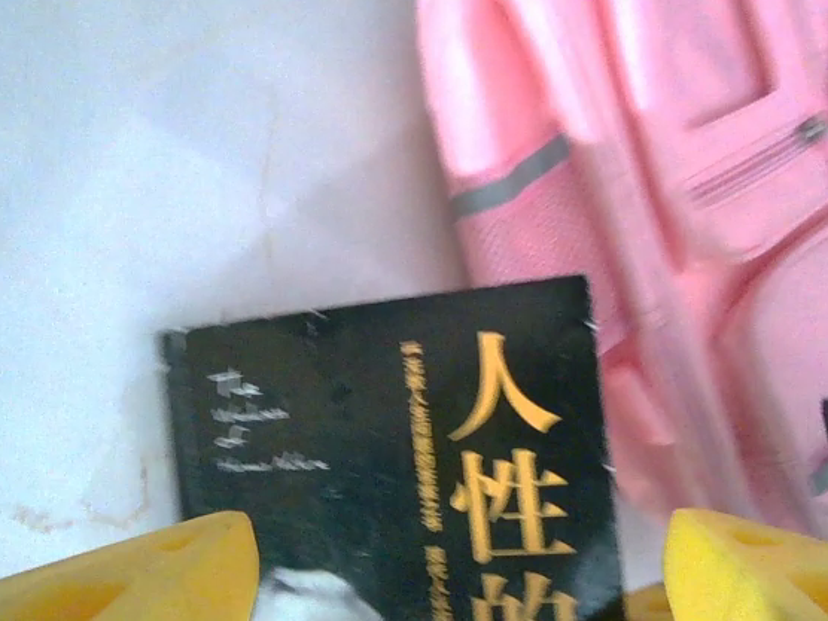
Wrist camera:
**Tell me whether the student bag near (690, 189) is left or right of the book near (407, 457) in the image.**
Right.

**Given the student bag near (690, 189), is the book near (407, 457) down or up from it in the picture?**
Down.

